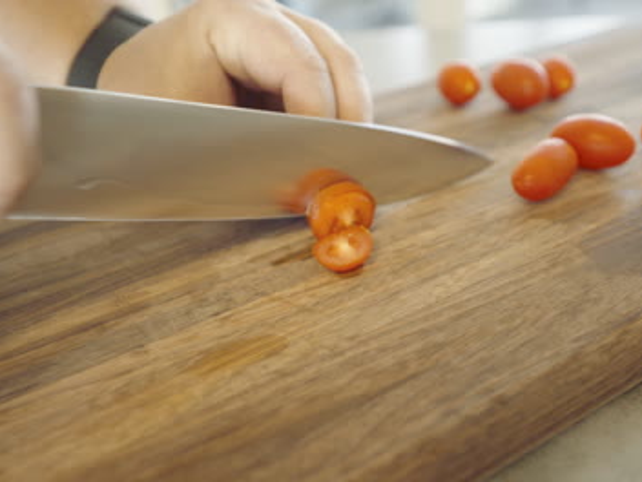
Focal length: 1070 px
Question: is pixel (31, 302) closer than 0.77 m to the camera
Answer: Yep

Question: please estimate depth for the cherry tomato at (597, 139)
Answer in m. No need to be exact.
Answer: 0.49 m

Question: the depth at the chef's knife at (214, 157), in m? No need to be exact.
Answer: 0.43 m

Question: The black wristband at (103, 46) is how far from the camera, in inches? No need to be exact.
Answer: 20 in

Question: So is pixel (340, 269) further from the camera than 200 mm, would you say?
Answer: Yep

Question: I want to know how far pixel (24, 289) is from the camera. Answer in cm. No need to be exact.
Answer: 44 cm

